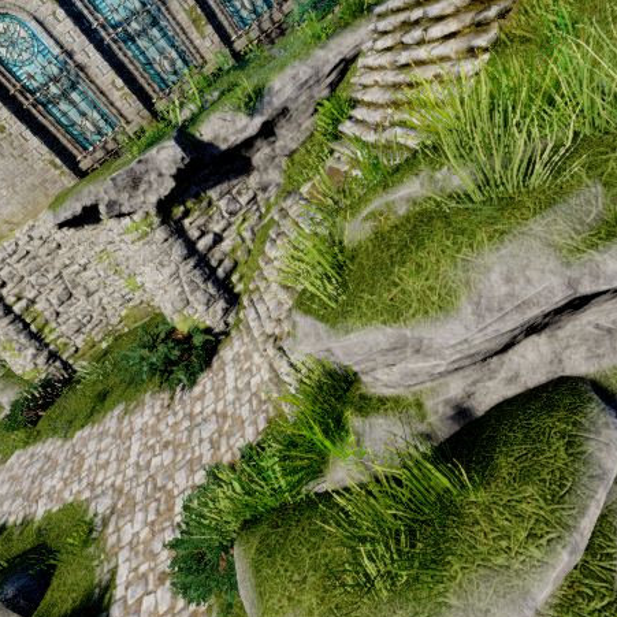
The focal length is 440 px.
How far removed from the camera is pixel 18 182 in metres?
14.3

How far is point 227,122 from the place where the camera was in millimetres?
10187

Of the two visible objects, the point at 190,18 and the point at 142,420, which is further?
the point at 190,18

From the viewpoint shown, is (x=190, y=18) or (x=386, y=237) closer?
(x=386, y=237)

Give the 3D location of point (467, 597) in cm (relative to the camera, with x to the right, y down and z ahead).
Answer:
(103, 186, 275)

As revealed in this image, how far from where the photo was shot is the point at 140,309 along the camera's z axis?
15.4 m

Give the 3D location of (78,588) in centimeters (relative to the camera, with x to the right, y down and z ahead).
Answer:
(-410, 506, 831)

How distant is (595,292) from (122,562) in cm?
875

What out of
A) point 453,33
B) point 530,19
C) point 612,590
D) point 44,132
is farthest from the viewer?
point 44,132

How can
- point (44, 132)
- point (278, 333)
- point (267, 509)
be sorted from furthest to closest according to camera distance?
1. point (44, 132)
2. point (278, 333)
3. point (267, 509)

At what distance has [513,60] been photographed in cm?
512

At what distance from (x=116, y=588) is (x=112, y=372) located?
23.1ft

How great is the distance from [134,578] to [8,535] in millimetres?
4903

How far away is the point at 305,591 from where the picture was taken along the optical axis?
3.54 m

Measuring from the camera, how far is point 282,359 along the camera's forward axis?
8.10m

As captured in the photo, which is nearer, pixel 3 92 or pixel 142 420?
pixel 142 420

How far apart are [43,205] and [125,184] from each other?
676 centimetres

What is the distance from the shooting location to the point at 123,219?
10.4 m

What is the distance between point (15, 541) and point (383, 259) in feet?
36.9

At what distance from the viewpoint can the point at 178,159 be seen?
9517mm

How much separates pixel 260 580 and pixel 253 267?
8170mm

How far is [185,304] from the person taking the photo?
35.5 feet

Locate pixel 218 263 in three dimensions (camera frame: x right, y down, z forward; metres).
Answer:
(-2.19, -1.13, 11.12)
